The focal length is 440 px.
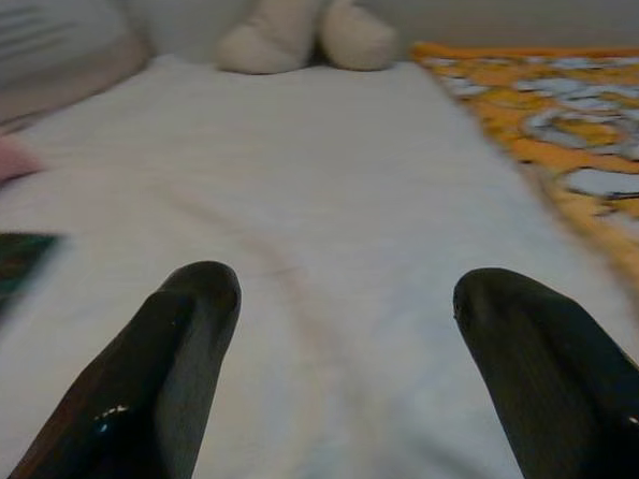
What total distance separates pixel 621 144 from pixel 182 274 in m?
0.740

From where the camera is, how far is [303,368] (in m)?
0.320

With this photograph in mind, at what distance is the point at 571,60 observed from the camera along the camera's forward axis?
3.722ft

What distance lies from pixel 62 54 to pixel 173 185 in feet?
1.822

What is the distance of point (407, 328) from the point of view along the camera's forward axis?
0.351 metres

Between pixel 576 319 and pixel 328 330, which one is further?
pixel 328 330

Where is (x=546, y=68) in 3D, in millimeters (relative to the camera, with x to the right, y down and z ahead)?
(556, -420, 1071)

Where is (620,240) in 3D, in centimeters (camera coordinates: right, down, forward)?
(30.0, 0.1, 43.4)

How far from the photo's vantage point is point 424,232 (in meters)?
0.472

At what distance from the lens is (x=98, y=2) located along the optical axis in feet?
3.318

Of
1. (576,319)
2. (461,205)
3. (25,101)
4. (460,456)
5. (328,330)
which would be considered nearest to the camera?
(576,319)

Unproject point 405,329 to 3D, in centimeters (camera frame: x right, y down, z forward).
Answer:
(6.9, 7.2, 35.1)

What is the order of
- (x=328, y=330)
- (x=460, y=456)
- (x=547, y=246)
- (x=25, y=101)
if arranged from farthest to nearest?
1. (x=25, y=101)
2. (x=547, y=246)
3. (x=328, y=330)
4. (x=460, y=456)

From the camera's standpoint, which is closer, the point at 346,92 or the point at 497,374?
the point at 497,374

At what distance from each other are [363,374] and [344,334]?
4.0cm

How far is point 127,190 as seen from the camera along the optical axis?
565 millimetres

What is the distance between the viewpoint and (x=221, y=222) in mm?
493

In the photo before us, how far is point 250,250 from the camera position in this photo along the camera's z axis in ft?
1.454

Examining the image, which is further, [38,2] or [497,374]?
[38,2]

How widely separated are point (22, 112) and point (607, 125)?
1.041 m

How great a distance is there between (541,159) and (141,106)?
0.750m

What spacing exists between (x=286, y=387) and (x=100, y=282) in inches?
8.39

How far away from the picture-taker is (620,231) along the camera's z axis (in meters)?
0.447
